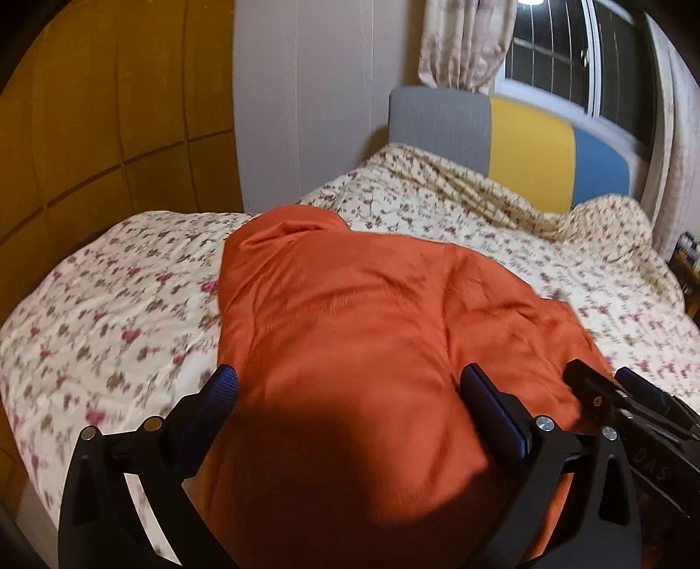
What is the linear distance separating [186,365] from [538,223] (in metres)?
1.02

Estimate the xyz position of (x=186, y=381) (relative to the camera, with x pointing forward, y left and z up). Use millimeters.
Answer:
(199, 145, -79)

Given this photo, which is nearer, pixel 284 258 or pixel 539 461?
pixel 539 461

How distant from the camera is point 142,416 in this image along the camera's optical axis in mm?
164

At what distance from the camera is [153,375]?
0.20 m

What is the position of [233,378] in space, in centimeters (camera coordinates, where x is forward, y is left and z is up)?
(10.5, 5.0, -3.7)

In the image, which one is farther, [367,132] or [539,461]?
[367,132]

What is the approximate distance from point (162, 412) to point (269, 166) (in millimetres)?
1540

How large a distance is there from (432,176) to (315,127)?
748 millimetres

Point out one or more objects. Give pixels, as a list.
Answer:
- floral quilt (109,298)
- orange garment (371,316)

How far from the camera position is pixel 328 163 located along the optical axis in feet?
4.34

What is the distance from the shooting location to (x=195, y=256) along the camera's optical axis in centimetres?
36.8

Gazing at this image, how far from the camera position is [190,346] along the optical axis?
232 millimetres

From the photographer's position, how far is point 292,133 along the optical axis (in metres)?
1.27

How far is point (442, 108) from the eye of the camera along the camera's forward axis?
784 mm

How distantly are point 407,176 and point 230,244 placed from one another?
816mm

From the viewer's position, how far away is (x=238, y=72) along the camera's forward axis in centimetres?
107.8

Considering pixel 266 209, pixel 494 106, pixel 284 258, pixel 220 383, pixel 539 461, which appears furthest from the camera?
pixel 266 209
